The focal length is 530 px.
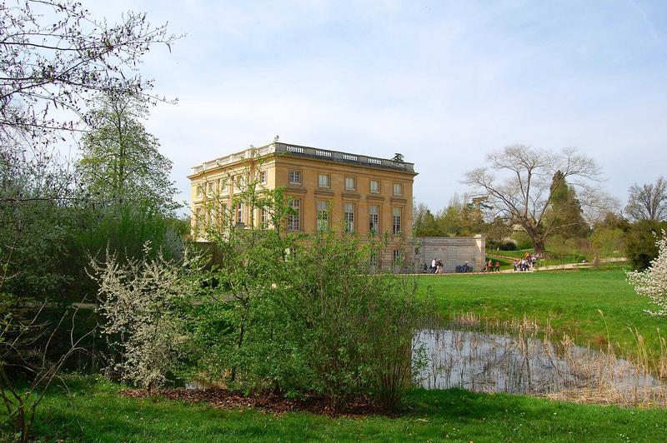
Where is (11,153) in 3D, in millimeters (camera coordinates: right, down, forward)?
(-3767, -794, 6242)

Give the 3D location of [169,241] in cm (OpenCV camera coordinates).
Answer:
(-543, 65, 1769)

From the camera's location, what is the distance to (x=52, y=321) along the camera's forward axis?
12.6 metres

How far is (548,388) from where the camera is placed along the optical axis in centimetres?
1087

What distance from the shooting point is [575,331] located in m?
17.9

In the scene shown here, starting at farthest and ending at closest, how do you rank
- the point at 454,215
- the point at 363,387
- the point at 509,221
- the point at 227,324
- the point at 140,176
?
the point at 454,215
the point at 509,221
the point at 140,176
the point at 227,324
the point at 363,387

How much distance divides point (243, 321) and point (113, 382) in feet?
12.0

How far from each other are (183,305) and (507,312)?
15.1m

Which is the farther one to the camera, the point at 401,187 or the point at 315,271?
the point at 401,187

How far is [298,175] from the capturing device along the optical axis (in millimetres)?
51250

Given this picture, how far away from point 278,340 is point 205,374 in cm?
173

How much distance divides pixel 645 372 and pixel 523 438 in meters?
5.67

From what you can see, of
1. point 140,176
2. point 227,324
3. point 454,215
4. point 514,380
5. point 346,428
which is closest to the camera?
point 346,428

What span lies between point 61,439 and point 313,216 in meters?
44.7

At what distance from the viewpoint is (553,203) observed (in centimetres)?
5944

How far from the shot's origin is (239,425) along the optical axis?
22.5 ft

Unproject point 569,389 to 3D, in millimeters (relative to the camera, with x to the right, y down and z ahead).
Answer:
(4673, 3333, 10594)

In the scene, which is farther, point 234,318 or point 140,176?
point 140,176

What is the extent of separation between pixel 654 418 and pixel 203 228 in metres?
8.02

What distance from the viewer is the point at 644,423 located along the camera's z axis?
24.7 feet

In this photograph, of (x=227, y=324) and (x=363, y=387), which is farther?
(x=227, y=324)

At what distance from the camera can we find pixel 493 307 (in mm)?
21734

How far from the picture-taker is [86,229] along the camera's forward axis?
45.1ft
